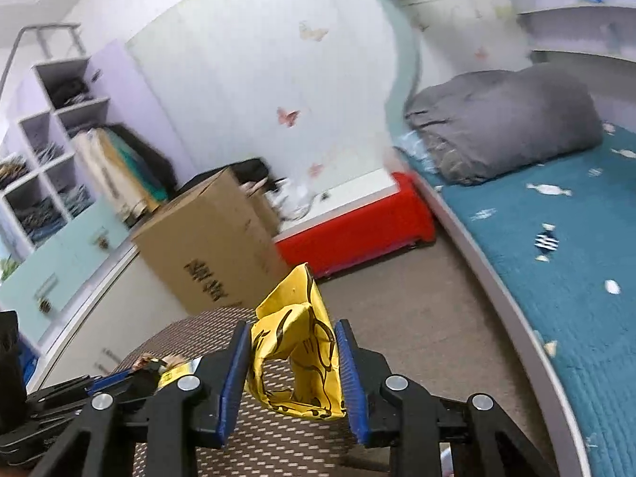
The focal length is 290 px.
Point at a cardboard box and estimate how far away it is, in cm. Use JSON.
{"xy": [208, 246], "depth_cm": 113.0}
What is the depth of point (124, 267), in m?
1.097
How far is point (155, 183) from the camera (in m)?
1.317
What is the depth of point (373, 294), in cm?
140.0
